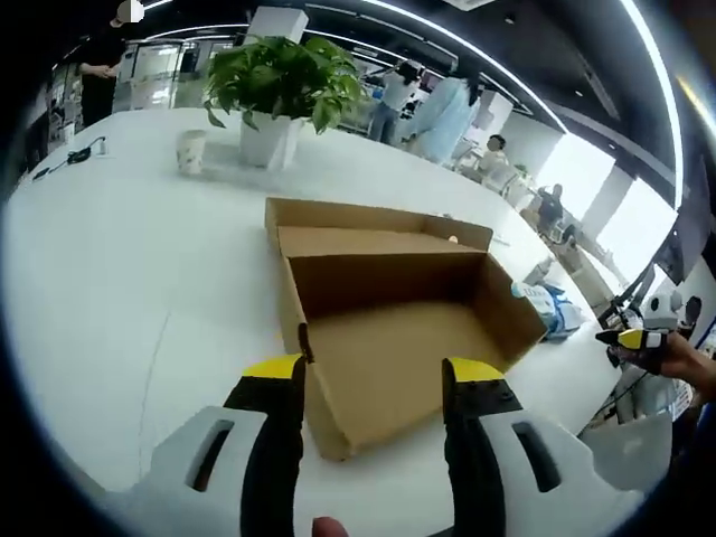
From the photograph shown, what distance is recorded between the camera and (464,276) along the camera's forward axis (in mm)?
339

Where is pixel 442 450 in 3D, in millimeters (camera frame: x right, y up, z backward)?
(76, -196, -176)

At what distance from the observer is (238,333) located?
7.97 inches

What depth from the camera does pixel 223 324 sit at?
7.91 inches

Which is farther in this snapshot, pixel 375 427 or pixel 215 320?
pixel 215 320

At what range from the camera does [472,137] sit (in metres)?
3.447

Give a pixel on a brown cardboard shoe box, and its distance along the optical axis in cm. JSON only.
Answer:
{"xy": [392, 323], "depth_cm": 27.9}

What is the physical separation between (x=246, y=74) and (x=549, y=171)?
20.053 feet

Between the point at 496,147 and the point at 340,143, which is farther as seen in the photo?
the point at 496,147

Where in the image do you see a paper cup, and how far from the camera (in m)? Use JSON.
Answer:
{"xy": [192, 151], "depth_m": 0.319}

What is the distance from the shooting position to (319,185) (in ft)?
1.575

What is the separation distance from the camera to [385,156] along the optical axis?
2.769ft

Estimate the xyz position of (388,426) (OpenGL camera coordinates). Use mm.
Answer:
(19, -157, -182)

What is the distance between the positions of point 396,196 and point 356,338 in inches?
16.49

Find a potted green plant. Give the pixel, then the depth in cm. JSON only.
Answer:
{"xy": [280, 90], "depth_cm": 32.2}

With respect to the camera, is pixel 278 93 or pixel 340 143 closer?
pixel 278 93

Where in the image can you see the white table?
(123, 280)

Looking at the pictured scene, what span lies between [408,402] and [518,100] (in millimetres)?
7023

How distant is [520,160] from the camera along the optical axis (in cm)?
478.4

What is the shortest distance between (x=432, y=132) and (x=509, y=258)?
1251mm

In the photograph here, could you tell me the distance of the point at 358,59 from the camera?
4.617 m
